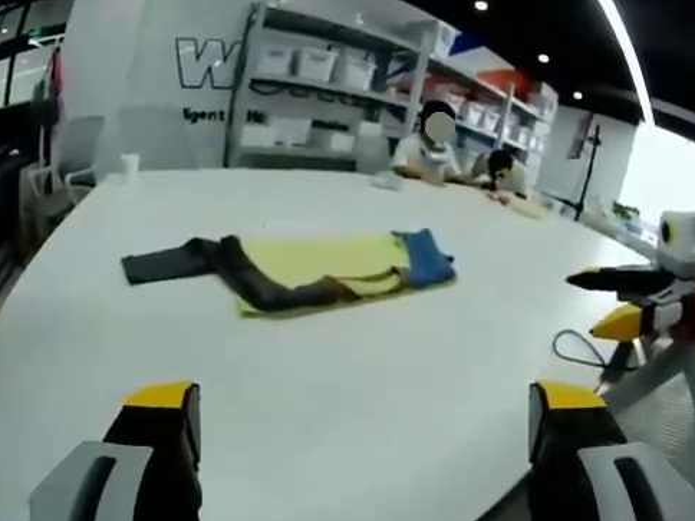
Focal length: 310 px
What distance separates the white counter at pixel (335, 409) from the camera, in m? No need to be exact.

About 0.25 metres.

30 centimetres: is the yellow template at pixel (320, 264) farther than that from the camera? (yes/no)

yes

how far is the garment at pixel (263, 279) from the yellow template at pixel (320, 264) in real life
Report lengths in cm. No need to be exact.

That's roughly 11 centimetres.

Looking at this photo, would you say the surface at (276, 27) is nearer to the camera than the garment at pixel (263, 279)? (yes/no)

no

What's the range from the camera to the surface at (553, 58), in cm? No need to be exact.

Close to 329 centimetres.

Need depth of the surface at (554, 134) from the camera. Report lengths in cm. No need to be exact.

Somewhere near 419 centimetres.

